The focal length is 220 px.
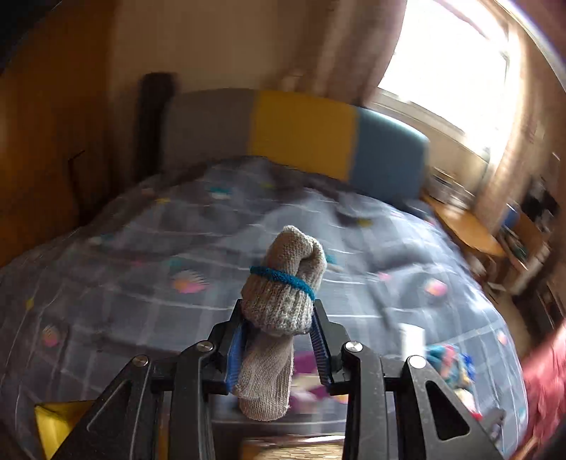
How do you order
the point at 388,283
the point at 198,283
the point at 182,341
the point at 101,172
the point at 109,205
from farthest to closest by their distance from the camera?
the point at 101,172 → the point at 109,205 → the point at 388,283 → the point at 198,283 → the point at 182,341

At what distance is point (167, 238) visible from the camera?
477 mm

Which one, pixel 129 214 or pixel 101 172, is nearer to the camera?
pixel 129 214

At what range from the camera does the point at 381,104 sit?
2.788 feet

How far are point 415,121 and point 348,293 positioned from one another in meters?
1.078

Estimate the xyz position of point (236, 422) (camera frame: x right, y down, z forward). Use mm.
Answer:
(-61, 256, 238)

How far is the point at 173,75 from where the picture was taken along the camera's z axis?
2.252ft

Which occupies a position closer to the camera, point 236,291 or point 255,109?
point 236,291

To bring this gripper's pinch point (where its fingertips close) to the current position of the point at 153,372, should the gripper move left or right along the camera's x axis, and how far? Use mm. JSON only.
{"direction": "left", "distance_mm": 43}

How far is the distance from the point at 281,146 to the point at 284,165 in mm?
75

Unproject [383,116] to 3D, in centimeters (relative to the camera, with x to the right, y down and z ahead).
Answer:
(44.6, -55.1, 71.5)

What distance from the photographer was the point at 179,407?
4.2 centimetres

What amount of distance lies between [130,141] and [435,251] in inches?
59.56

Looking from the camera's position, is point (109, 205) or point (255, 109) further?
point (255, 109)

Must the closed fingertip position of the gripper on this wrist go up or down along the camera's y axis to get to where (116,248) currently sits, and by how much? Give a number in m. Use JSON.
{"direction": "up", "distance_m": 0.032}

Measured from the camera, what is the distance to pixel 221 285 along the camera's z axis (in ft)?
1.397

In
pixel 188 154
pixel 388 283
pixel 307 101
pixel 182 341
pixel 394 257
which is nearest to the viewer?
pixel 182 341

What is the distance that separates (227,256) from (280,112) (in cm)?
57.2

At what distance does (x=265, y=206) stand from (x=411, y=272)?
1.455 feet

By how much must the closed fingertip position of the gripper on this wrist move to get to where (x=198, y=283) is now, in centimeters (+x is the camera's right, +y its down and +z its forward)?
(-16.1, 3.8, 28.6)

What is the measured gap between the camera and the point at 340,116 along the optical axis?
68.7 centimetres

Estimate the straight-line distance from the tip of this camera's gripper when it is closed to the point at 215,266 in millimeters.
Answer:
335

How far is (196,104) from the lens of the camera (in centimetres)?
66.8

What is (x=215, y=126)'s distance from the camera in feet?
2.305

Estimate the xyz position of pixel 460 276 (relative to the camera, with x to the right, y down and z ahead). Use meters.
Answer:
(0.655, 0.104, 0.574)

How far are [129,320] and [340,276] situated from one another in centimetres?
47.8

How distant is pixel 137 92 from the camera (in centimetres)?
73.8
